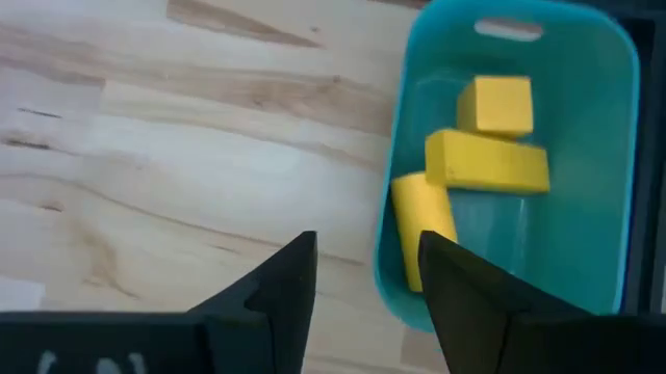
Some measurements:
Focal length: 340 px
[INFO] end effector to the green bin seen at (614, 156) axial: 5.6 centimetres
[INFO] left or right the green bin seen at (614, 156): right
